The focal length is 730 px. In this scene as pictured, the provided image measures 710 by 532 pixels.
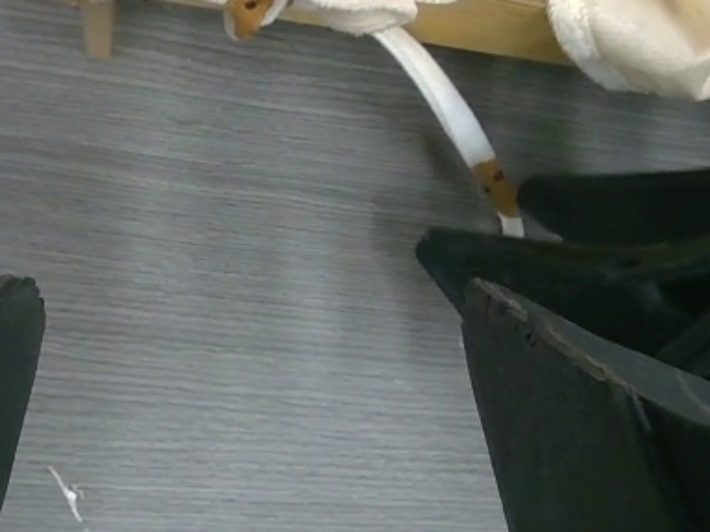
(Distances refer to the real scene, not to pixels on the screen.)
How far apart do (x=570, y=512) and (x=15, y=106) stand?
0.233 metres

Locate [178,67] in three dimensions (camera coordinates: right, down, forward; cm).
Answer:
(-6.9, -7.7, 27.3)

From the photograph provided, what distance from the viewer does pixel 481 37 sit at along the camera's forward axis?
0.241m

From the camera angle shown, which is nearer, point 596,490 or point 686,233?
point 596,490

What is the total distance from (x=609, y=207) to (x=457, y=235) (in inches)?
2.84

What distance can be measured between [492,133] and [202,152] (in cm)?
12.5

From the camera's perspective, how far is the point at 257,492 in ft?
0.952

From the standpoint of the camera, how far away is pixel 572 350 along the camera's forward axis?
11.1 cm

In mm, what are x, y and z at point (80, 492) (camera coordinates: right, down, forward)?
(-103, 85, 268)

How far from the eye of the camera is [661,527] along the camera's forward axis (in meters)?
0.085

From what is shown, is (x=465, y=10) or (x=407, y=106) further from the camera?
(x=407, y=106)

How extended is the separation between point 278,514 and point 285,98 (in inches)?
6.52

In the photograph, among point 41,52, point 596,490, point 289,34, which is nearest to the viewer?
point 596,490

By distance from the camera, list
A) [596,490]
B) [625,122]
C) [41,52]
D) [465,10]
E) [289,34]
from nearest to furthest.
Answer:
[596,490] → [465,10] → [41,52] → [289,34] → [625,122]

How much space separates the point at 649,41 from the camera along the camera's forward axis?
8.25 inches

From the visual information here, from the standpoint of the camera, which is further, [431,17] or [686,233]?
[686,233]

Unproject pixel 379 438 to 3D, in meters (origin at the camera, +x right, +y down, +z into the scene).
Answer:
(0.009, 0.070, 0.306)

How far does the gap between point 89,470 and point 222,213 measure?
0.359 ft

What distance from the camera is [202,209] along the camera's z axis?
0.913ft

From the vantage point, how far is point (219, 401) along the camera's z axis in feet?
0.930

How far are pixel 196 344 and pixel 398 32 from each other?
0.138m

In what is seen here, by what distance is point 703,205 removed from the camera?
10.36 inches

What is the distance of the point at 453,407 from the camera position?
1.037 feet
